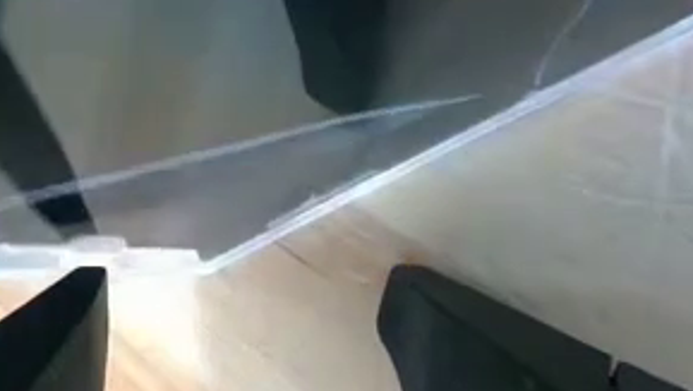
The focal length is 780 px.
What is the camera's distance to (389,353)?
0.109 meters

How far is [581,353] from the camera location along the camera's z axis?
83 mm

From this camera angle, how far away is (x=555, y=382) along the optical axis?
75 mm

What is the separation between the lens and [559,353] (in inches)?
3.23

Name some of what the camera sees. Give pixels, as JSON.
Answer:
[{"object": "clear case", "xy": [149, 34]}]

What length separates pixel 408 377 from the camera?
10.3cm

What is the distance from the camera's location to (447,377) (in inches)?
3.63

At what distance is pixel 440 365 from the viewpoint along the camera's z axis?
0.094 metres
